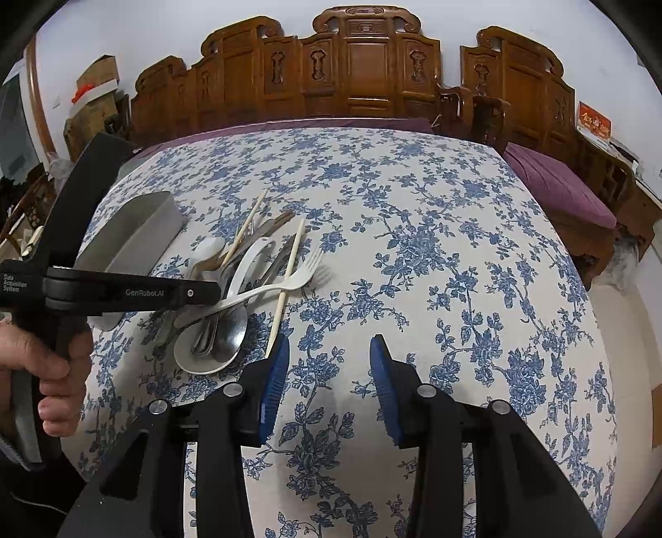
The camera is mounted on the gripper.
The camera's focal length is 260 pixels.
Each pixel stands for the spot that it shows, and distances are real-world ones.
> So how far is point (338, 372) from point (258, 119)?
55.0 inches.
> I want to know how far point (338, 372) is from the camera.
7.1 inches.
> Which is farther from the spot the photo was taken from, point (222, 261) or point (258, 119)?
Point (258, 119).
> quick check: point (531, 309) or point (188, 96) closer to cam?
Point (531, 309).
> Of the two, point (438, 134) and point (355, 342), which one is farther back?
Point (438, 134).
